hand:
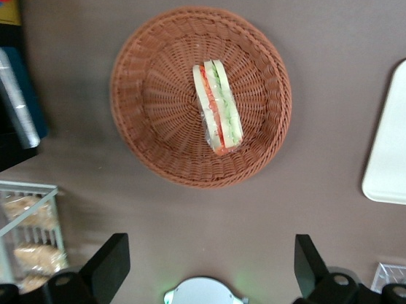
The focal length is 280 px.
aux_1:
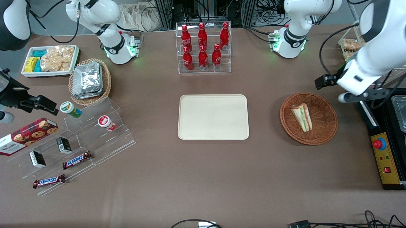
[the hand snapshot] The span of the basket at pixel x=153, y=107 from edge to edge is 0.288 m.
